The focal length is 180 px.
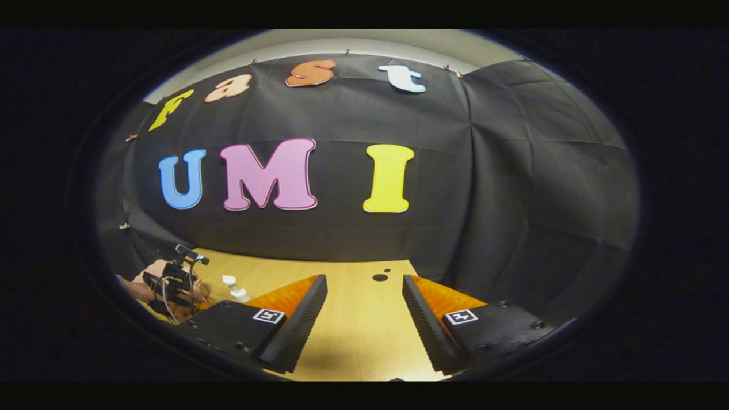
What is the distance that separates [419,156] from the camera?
55.3 cm

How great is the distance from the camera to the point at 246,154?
0.463 meters

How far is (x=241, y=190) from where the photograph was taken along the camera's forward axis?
0.500 m

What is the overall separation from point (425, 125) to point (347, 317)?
2.390ft

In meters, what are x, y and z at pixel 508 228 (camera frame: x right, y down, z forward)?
(0.563, 0.084, 0.481)

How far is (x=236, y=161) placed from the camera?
0.462 m

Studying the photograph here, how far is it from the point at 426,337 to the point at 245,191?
0.651m

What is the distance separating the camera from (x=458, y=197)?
61.7 centimetres

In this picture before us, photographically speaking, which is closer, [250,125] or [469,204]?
[250,125]

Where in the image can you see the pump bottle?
[236, 291]

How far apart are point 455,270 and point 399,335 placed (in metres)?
0.483

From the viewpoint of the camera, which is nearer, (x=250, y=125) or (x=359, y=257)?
(x=250, y=125)

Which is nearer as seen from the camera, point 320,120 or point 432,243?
point 320,120

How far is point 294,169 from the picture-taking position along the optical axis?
20.17 inches

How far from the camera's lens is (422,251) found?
0.682m

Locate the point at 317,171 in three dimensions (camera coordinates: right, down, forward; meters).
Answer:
(-0.146, -0.123, 0.530)

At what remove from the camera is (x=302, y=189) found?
1.771 ft

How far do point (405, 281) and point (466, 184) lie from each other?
630 millimetres
